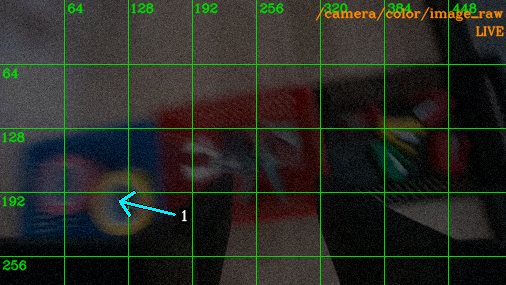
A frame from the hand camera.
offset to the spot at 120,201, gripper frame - left 14 centimeters, down 8 centimeters and forward 12 centimeters
